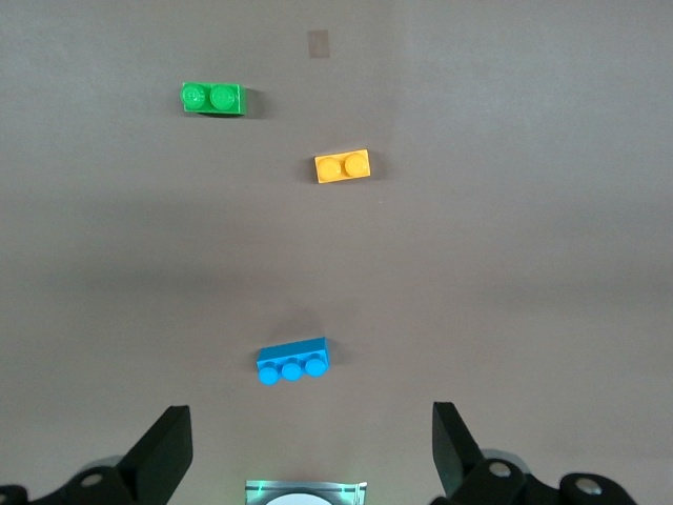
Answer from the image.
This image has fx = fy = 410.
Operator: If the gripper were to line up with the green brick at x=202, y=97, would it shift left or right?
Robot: Left, judging by the image.
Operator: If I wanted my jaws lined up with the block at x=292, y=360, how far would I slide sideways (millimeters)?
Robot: From here, 53 millimeters to the left.
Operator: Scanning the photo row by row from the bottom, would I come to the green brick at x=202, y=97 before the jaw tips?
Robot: No.
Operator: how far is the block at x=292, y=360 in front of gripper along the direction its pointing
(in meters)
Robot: Estimated 0.372 meters.
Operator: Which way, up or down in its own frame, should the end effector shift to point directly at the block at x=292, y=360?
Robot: You'd move down.
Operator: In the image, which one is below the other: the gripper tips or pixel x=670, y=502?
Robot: In the image, pixel x=670, y=502 is below the gripper tips.
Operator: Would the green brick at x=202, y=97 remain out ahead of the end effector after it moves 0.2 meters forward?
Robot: Yes
